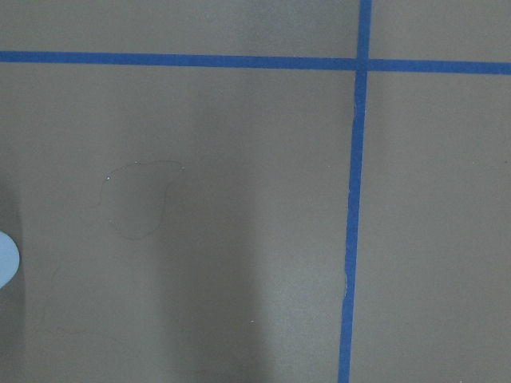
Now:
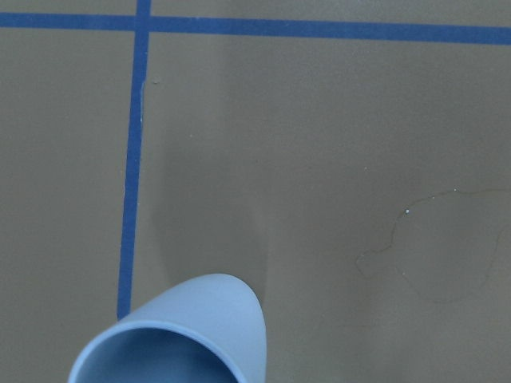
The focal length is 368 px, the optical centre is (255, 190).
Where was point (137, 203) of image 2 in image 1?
out of view
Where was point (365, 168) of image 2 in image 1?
[79, 150]
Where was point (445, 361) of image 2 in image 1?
[143, 279]
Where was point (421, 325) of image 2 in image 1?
[125, 256]
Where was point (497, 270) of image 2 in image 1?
[168, 215]
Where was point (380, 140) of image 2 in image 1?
[87, 130]
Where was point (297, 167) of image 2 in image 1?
[35, 151]
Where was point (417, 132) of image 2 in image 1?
[109, 125]
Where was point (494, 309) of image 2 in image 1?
[169, 241]
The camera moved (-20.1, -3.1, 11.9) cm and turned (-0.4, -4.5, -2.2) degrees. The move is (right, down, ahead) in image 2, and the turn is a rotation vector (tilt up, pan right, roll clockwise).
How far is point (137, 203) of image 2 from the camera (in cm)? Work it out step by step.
Same point in image 1: out of view, so can't triangulate
Depth ~ 25.3 cm
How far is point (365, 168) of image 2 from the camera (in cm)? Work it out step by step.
Same point in image 1: (79, 150)
Lens distortion: small
Without the rotation = (79, 150) rotated by (0.4, 4.5, 2.2) degrees = (115, 143)
Shift in x = 115 - 365 = -250 px
Pixels from centre = 115 - 255 = -140 px
Depth = (focal length * move right - pixels from centre * move ahead) / shift = (368 * (-20.1) - (-140) * 11.9) / (-250) = (-7396.8 - (-1666)) / (-250) = -5730.8 / (-250) = 22.9 cm
